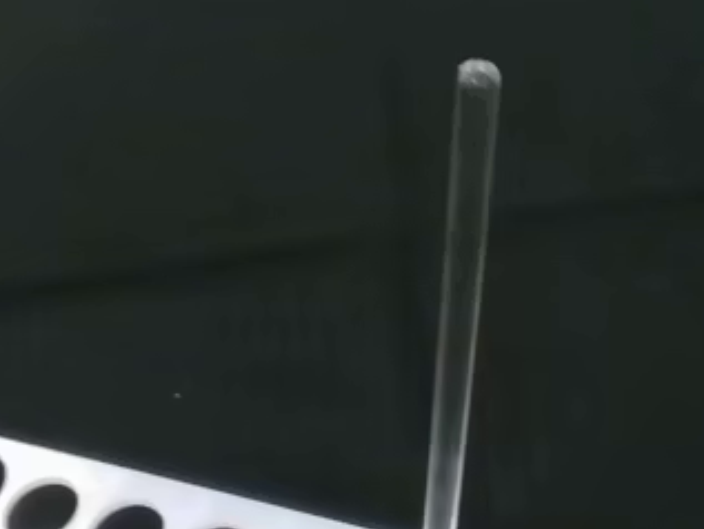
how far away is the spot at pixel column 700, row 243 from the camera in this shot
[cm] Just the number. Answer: 56.1
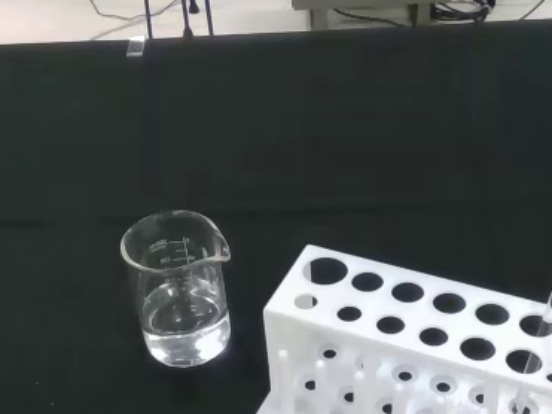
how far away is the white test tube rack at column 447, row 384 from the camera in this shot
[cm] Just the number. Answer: 54.8
